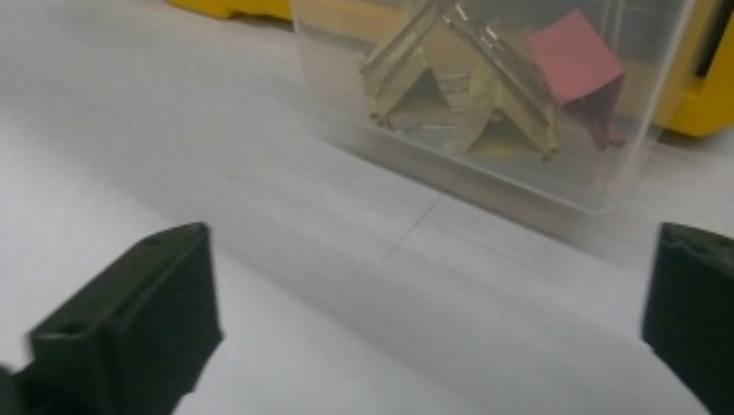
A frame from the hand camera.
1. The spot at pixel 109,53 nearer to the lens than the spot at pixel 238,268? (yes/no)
no
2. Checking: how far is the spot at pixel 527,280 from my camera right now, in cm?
about 16.5 cm
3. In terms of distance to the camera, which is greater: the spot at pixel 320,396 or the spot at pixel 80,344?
the spot at pixel 320,396
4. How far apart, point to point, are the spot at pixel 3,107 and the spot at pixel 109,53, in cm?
about 6.2 cm
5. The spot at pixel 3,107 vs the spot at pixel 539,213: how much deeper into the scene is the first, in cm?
about 7.8 cm
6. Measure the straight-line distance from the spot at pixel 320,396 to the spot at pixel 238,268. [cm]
about 5.6 cm
